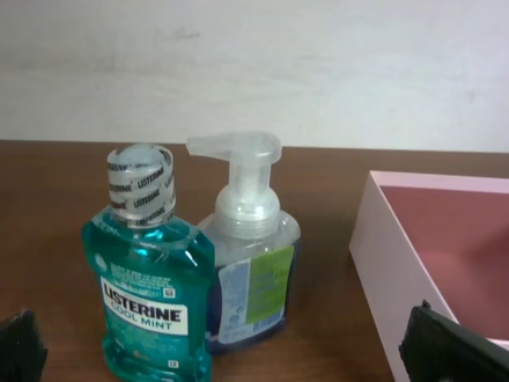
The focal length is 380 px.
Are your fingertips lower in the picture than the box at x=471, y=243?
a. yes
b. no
a
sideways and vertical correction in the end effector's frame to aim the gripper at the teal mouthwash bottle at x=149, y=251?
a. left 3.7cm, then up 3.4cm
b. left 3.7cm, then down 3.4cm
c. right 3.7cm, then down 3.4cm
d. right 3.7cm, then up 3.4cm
b
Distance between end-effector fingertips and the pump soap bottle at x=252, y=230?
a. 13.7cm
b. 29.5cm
a
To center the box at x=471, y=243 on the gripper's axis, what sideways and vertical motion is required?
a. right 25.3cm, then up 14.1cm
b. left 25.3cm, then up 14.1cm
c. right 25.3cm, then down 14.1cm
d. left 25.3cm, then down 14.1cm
c
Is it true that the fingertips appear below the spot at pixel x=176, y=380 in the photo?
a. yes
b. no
b
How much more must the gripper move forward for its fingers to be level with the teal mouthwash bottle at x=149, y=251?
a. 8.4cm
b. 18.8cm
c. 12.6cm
a
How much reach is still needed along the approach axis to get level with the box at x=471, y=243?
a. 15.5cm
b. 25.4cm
b
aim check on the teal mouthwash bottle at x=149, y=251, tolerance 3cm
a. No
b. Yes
a
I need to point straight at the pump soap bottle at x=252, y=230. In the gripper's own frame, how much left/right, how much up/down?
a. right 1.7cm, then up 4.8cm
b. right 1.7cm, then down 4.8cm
b
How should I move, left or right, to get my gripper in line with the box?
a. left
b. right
b
